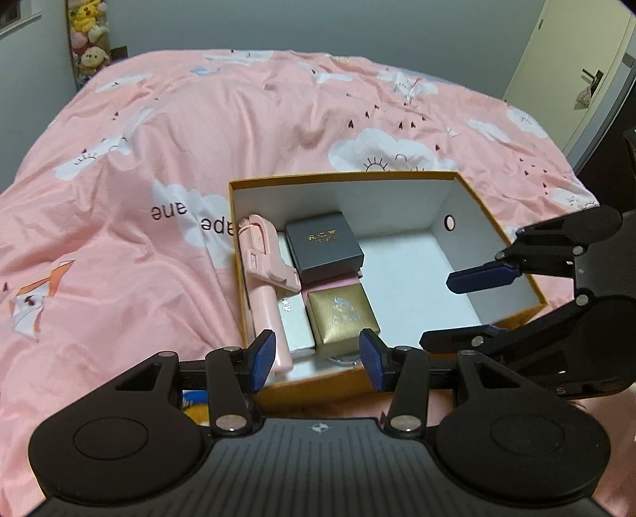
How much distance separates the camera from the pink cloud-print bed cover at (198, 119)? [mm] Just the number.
377
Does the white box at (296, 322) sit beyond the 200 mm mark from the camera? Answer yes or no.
Yes
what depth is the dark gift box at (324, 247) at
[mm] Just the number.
332
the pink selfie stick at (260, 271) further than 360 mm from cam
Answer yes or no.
No
